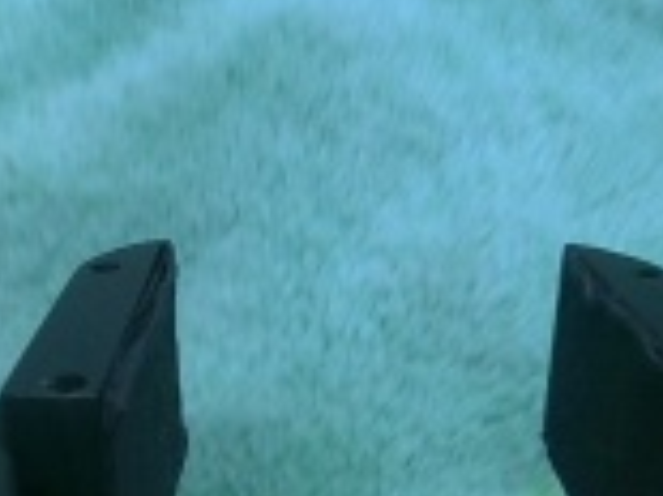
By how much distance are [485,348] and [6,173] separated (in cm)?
8.2

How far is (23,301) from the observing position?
140 millimetres

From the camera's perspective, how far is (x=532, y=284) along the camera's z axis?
0.502ft

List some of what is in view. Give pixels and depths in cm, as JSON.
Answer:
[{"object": "towel", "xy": [365, 79], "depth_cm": 17.1}]

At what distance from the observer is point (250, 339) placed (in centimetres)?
14.1

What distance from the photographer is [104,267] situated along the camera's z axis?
10.2 centimetres

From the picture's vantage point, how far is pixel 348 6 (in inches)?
7.06

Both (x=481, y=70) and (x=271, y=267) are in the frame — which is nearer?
(x=271, y=267)

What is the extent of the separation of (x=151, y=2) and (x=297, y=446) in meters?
0.088

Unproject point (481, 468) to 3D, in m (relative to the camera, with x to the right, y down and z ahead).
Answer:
(0.022, 0.033, 0.135)

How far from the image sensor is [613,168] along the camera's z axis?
16.7 centimetres

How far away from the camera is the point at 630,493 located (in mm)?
85

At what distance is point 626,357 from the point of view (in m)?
0.088

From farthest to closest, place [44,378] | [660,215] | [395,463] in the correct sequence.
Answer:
[660,215]
[395,463]
[44,378]

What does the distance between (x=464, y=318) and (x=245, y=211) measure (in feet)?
0.129

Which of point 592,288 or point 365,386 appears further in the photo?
point 365,386

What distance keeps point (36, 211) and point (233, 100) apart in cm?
3.9

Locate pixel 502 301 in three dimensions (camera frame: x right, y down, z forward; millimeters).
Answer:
(27, 9, 151)
